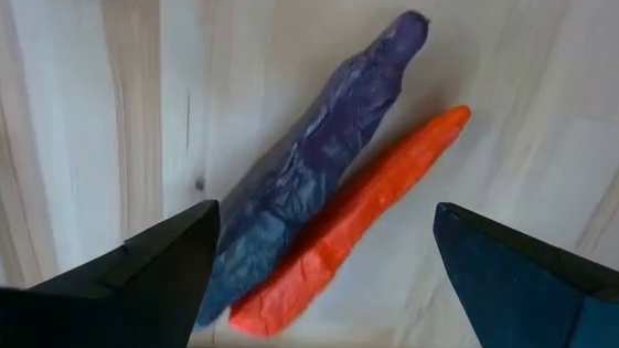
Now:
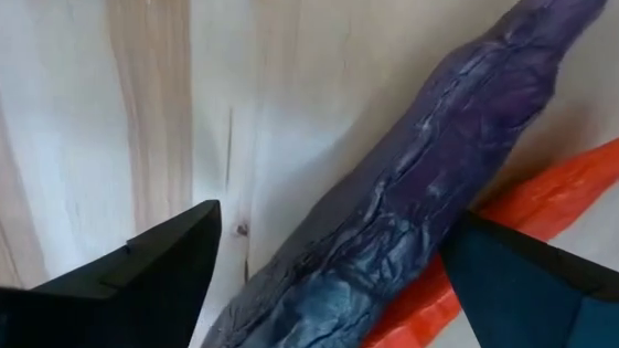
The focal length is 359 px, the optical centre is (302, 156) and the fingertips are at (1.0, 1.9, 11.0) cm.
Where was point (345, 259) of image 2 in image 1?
[268, 195]
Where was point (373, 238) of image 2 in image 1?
[288, 181]
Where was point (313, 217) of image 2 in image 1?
[248, 171]
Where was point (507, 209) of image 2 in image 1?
[382, 163]
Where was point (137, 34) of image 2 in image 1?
[124, 43]
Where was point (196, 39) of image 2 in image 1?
[164, 47]
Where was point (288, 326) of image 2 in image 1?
[228, 244]
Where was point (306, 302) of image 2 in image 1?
[240, 227]
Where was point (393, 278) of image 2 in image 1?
[301, 210]
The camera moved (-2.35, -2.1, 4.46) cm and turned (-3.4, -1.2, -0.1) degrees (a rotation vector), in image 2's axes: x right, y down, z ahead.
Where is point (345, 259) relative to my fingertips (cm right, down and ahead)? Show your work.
In image 1: (268, 195)
Lens distortion: small
Without the rotation = (268, 195) rotated by (3.4, 1.2, 0.1) degrees = (276, 173)
Disparity in y = 173 - 259 = -86 px
Pixels from centre = 173 - 156 = 17 px
Depth = (focal length * move down - pixels from centre * move ahead) / disparity = (359 * (-2.1) - 17 * 4.46) / (-86) = (-753.9 - 75.82) / (-86) = -829.72 / (-86) = 9.6 cm
Right of the camera = (x - centre x) * depth / focal length = (345 - 302) * 9.6 / 359 = 1.1 cm
Down from the camera = (y - centre y) * depth / focal length = (259 - 156) * 9.6 / 359 = 2.8 cm
From the fingertips = (right, down, depth) - fingertips = (1.1, 2.8, 9.6) - (1.0, 1.9, 11.0) = (0.1, 0.9, -1.4) cm
Between the fingers? yes
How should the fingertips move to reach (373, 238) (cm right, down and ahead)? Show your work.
In image 1: (288, 181)
Lens distortion: small
Without the rotation = (288, 181) rotated by (3.4, 1.2, 0.1) degrees = (296, 160)
Disparity in y = 160 - 238 = -78 px
Pixels from centre = 160 - 156 = 4 px
Depth = (focal length * move down - pixels from centre * move ahead) / disparity = (359 * (-2.1) - 4 * 4.46) / (-78) = (-753.9 - 17.84) / (-78) = -771.74 / (-78) = 9.9 cm
Right of the camera = (x - centre x) * depth / focal length = (373 - 302) * 9.9 / 359 = 2.0 cm
Down from the camera = (y - centre y) * depth / focal length = (238 - 156) * 9.9 / 359 = 2.3 cm
From the fingertips = (right, down, depth) - fingertips = (2.0, 2.3, 9.9) - (1.0, 1.9, 11.0) = (1.0, 0.4, -1.1) cm
Between the fingers? yes
